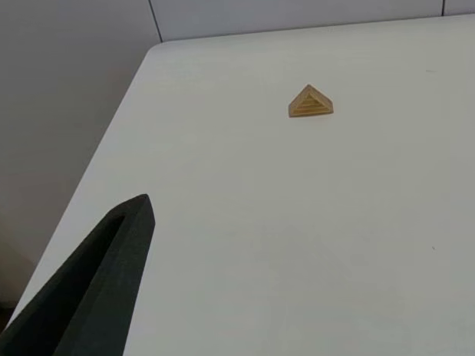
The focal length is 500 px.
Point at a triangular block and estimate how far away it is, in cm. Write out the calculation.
Position in the image: (311, 105)
Edges: (292, 101), (329, 98)
Apparent size = √((329 − 292)² + (101 − 98)²) = 37 px
True size ≈ 3.9 cm
Distance = focal length × true size ÷ apparent size = 500 × 3.9 ÷ 37 = 52.7 cm
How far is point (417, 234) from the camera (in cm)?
39.4
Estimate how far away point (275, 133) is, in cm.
51.3
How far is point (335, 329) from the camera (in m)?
0.338
